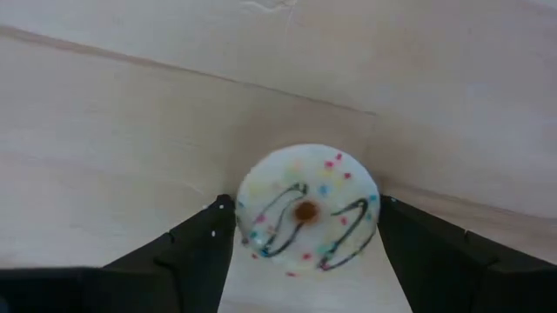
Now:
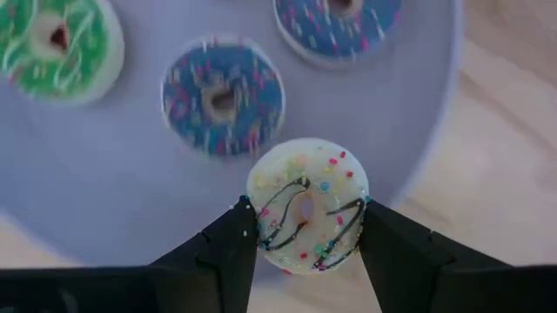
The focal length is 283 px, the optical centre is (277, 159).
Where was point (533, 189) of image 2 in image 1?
out of view
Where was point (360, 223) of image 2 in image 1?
on the gripper
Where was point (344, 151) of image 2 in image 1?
moved
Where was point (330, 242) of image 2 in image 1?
moved
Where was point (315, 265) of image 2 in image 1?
moved
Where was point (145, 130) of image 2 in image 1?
out of view
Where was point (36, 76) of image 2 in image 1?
out of view
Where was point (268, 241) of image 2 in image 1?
moved
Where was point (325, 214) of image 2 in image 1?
moved
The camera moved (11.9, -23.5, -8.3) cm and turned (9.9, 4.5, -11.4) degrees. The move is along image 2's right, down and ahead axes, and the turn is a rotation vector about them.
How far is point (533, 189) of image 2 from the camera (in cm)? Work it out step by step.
Same point in image 1: out of view, so can't triangulate
Depth by eye ≈ 14.3 cm
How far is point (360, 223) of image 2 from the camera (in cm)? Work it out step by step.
Same point in image 1: it moves with the camera, so can't triangulate
Depth by eye ≈ 9.6 cm
